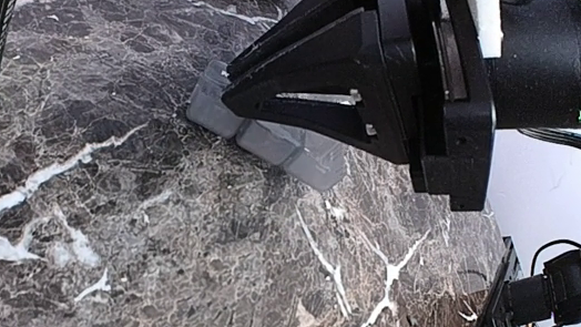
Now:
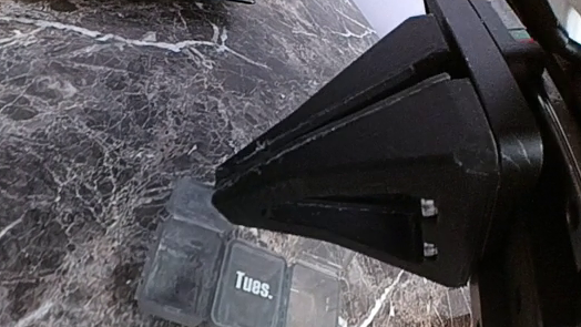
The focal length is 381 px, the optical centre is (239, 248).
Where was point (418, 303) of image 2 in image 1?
[441, 261]
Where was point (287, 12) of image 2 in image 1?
hidden
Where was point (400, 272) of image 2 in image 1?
[427, 231]
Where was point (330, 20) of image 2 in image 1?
hidden
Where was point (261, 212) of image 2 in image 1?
moved
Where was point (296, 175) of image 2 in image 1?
moved
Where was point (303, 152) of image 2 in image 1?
moved
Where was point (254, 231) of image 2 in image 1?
[321, 166]
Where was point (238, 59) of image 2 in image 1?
hidden
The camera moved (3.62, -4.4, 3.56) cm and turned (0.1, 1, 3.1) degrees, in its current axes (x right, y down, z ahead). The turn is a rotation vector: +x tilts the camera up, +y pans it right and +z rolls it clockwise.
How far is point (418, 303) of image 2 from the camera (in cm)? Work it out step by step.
In image 1: (441, 261)
Lens distortion: too large to triangulate
Depth by eye ≈ 29.8 cm
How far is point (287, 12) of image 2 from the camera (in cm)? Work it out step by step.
In image 1: hidden, so can't triangulate
Depth by eye ≈ 33.6 cm
